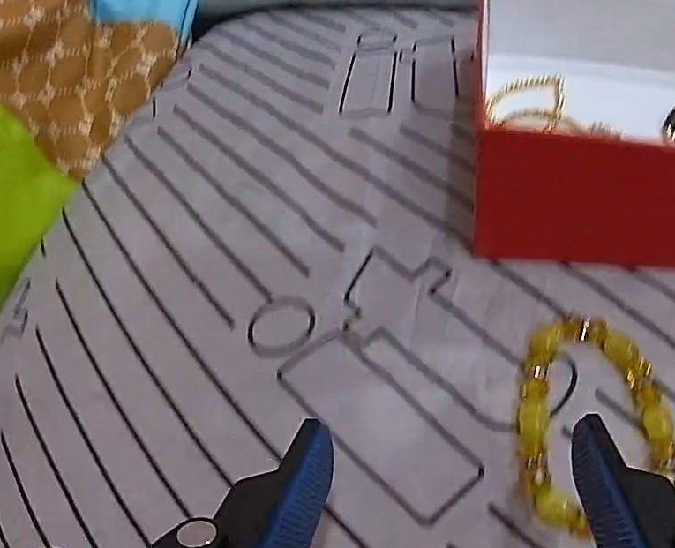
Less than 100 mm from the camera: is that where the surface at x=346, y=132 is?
no

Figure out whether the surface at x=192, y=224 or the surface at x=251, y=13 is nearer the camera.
the surface at x=192, y=224

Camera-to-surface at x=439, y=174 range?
around 247 mm

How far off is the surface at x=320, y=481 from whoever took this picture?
around 110 mm

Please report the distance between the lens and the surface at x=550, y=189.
around 173 mm

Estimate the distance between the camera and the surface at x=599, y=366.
around 173 mm

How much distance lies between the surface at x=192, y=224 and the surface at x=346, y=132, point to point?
around 92 mm

